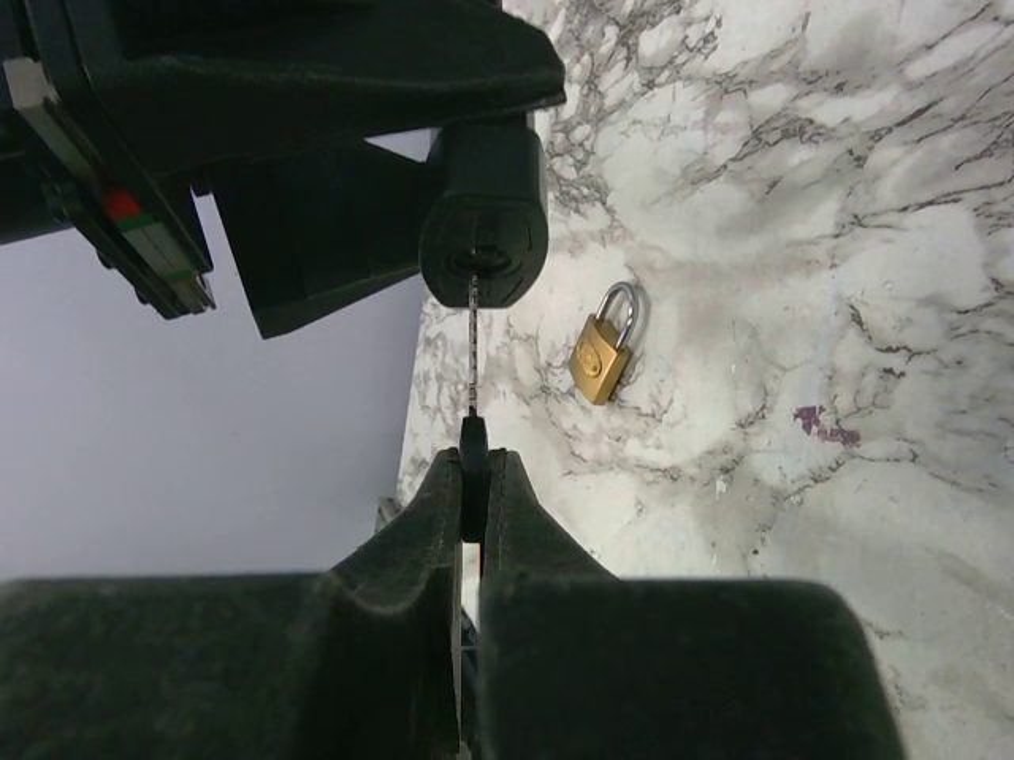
Measured end to end, the brass padlock near [599, 357] is approximately fifty-seven millimetres.
Relative to the camera, the brass padlock near [599, 357] sits at a depth of three hundred one millimetres.
